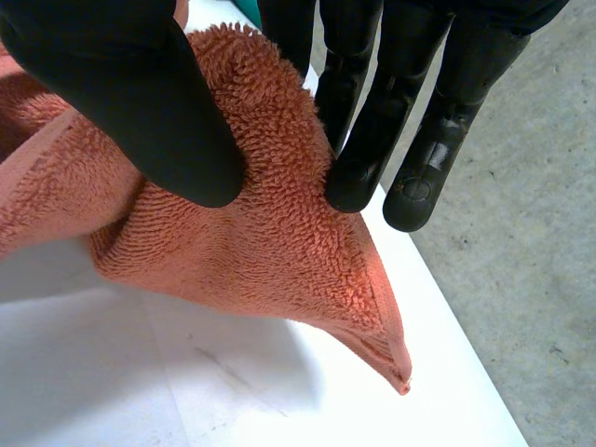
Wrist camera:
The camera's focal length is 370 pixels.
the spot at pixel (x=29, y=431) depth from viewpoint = 140 mm
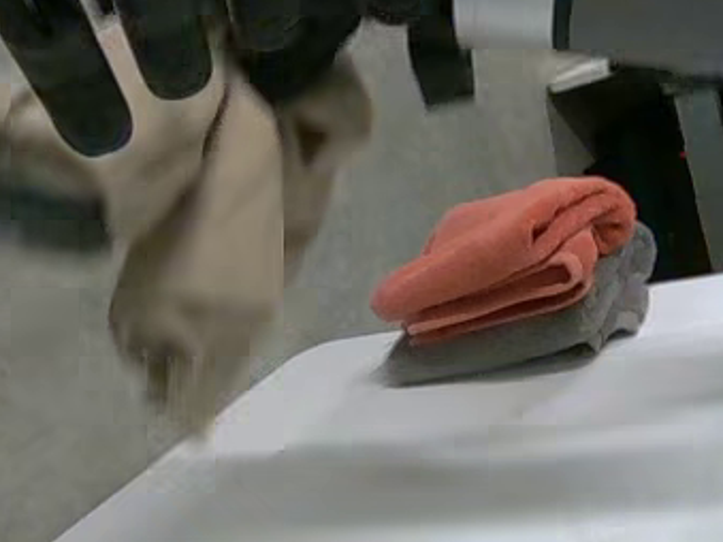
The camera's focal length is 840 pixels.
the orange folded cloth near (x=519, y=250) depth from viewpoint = 626 mm
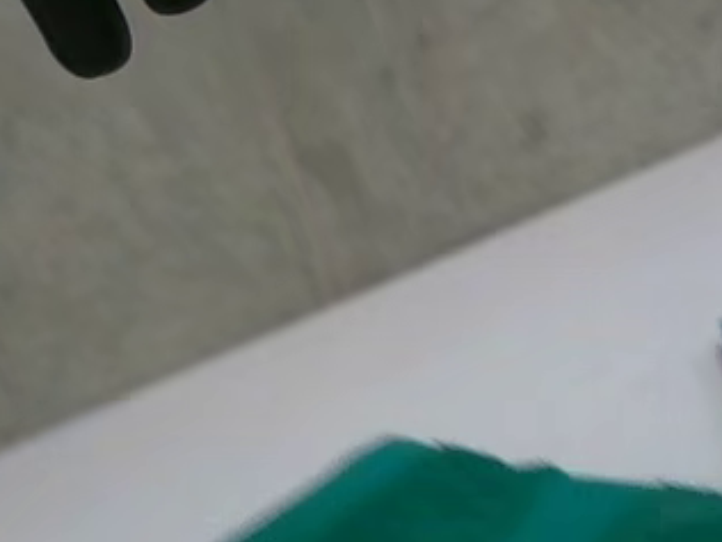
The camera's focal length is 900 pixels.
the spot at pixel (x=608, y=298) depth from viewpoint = 519 mm
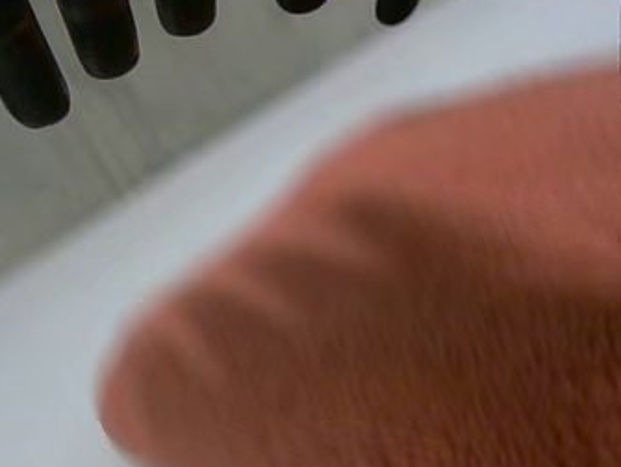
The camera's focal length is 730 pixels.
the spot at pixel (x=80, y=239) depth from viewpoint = 615 mm
